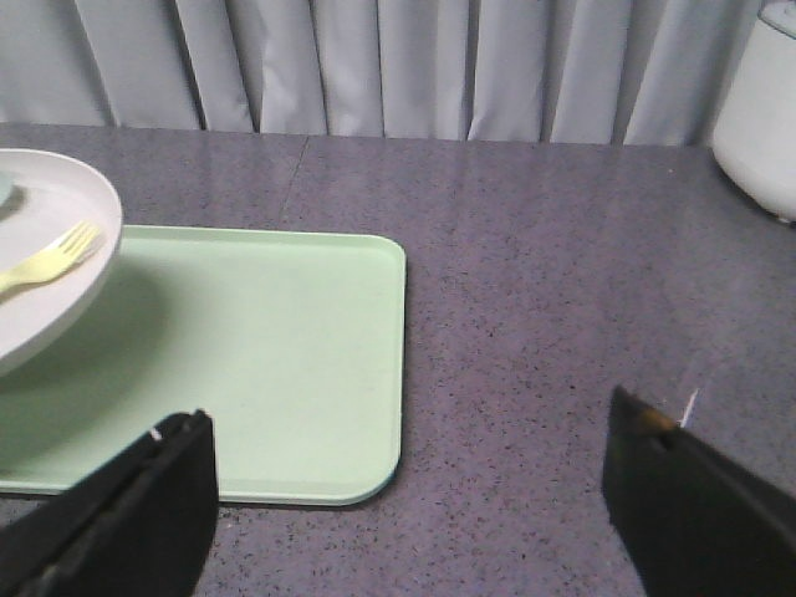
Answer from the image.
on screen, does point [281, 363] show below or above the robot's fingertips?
above
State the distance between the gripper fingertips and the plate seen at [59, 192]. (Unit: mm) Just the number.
413
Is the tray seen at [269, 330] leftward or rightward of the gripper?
left
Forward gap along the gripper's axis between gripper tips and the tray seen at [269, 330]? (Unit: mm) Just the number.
306
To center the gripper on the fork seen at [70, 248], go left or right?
left
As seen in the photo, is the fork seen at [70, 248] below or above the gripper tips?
above
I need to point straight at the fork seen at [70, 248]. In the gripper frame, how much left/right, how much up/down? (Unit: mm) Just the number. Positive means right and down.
(-218, 50)
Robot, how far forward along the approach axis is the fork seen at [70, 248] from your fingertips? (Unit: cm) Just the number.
28.9
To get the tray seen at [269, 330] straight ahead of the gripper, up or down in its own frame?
down
